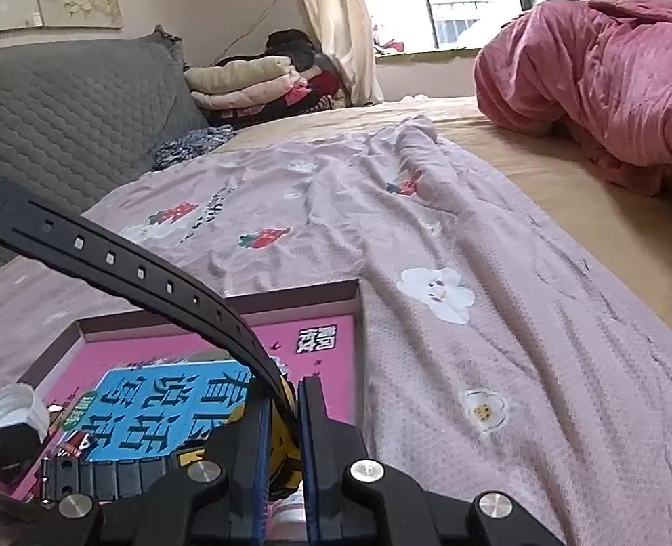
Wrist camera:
* **which farther the point at x=165, y=133 vs the point at x=429, y=414:** the point at x=165, y=133
* **the point at x=40, y=49 camera distance:** 92.8cm
* **the point at x=145, y=2 observed depth:** 178.6cm
